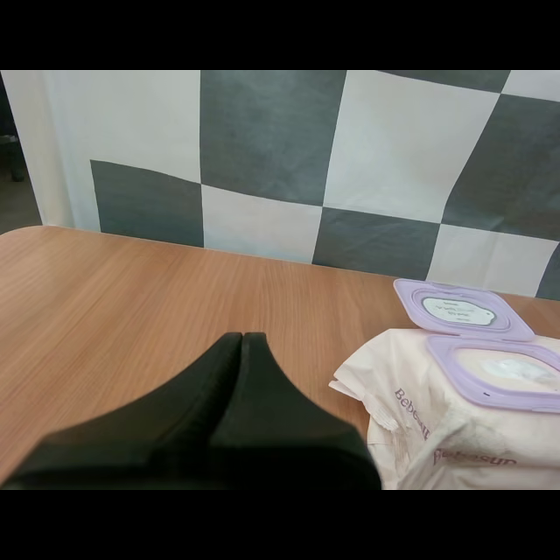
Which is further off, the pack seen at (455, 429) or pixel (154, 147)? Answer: Pixel (154, 147).
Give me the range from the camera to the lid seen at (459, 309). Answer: About 11.5 inches.
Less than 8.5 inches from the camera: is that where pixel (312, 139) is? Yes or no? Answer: No.
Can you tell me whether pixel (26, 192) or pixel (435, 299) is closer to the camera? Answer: Pixel (435, 299).
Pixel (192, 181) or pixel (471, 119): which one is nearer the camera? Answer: Pixel (471, 119).
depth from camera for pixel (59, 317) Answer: About 12.3 inches.
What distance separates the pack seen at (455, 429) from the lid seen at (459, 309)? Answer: About 5.3 inches.
